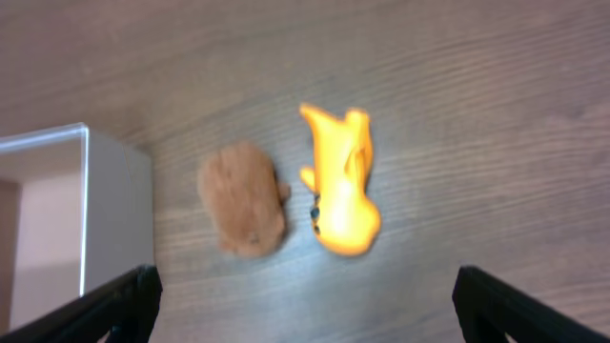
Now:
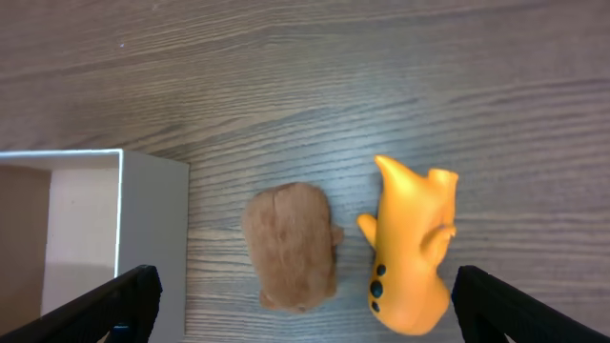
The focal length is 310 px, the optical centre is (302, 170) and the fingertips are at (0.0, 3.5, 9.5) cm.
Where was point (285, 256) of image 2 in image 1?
[232, 192]
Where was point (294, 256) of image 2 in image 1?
[239, 190]
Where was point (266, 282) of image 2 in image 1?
[219, 219]
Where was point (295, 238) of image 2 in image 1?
[239, 175]
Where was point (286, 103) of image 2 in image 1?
[231, 95]
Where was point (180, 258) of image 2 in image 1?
[149, 242]
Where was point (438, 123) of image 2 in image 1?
[356, 90]
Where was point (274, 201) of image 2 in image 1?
[220, 154]
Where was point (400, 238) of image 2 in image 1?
[328, 167]
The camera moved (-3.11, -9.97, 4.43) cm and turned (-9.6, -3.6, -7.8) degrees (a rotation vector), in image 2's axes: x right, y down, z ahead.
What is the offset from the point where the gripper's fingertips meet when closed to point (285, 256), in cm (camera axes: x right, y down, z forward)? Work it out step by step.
Same point in image 1: (232, 192)
Lens distortion: small
Without the rotation = (232, 192) rotated by (9.6, 3.6, 7.8) degrees = (253, 132)
Parallax in y = 132 - 256 = -124 px
Pixels from centre = 132 - 170 = -38 px
Depth = (focal length * move down - pixels from centre * move ahead) / parallax = (310 * (-9.97) - (-38) * 4.43) / (-124) = (-3090.7 - (-168.34)) / (-124) = -2922.36 / (-124) = 23.6 cm
Right of the camera = (x - centre x) * depth / focal length = (285 - 302) * 23.6 / 310 = -1.3 cm
Down from the camera = (y - centre y) * depth / focal length = (256 - 170) * 23.6 / 310 = 6.5 cm
From the fingertips = (right, down, depth) - fingertips = (-1.3, 6.5, 23.6) - (0.0, 3.5, 9.5) = (-1.3, 3.0, 14.1) cm
Between the fingers? no
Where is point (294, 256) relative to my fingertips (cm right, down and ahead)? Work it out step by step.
Same point in image 1: (239, 190)
Lens distortion: small
Without the rotation = (239, 190) rotated by (9.6, 3.6, 7.8) degrees = (260, 131)
Parallax in y = 131 - 256 = -125 px
Pixels from centre = 131 - 170 = -39 px
Depth = (focal length * move down - pixels from centre * move ahead) / parallax = (310 * (-9.97) - (-39) * 4.43) / (-125) = (-3090.7 - (-172.77)) / (-125) = -2917.93 / (-125) = 23.3 cm
Right of the camera = (x - centre x) * depth / focal length = (294 - 302) * 23.3 / 310 = -0.6 cm
Down from the camera = (y - centre y) * depth / focal length = (256 - 170) * 23.3 / 310 = 6.5 cm
From the fingertips = (right, down, depth) - fingertips = (-0.6, 6.5, 23.3) - (0.0, 3.5, 9.5) = (-0.6, 3.0, 13.8) cm
Between the fingers? no
